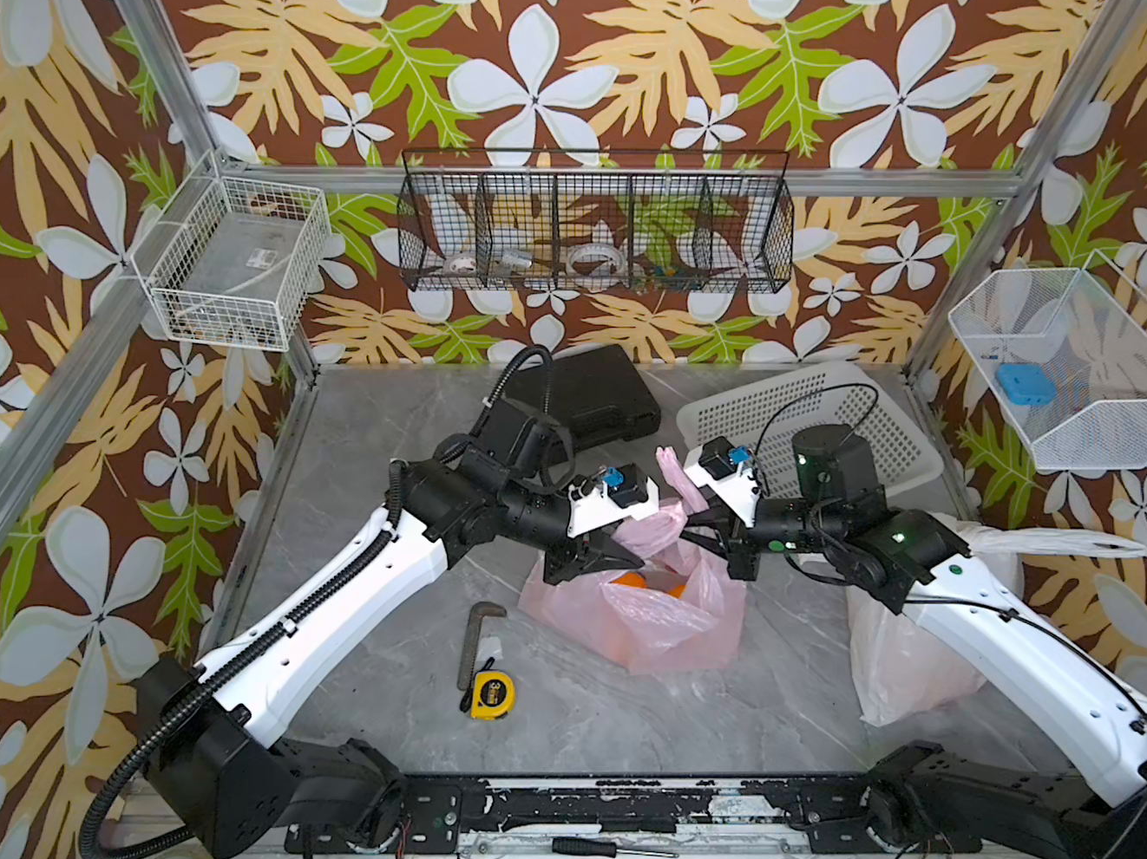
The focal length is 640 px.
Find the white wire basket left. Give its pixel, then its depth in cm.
(233, 263), 86.4 cm
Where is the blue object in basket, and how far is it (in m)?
(1024, 383), 0.842 m
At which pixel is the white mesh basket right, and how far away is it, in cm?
(1090, 374), 83.3 cm
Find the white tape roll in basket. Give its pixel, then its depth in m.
(587, 257), 1.001 m
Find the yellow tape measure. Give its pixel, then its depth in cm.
(490, 694), 82.6 cm
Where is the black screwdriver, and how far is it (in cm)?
(571, 846), 72.8 cm
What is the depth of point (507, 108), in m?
0.876
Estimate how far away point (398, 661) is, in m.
0.879
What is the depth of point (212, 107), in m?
0.881
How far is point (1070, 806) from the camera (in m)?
0.487
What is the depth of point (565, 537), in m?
0.620
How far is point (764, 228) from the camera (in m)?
0.991
